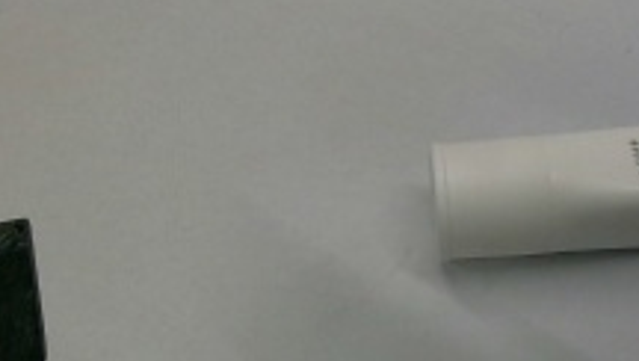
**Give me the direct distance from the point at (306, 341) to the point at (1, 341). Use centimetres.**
approx. 7.0 centimeters

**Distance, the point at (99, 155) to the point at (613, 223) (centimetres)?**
approx. 13.2 centimeters

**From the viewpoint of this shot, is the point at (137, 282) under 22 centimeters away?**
yes

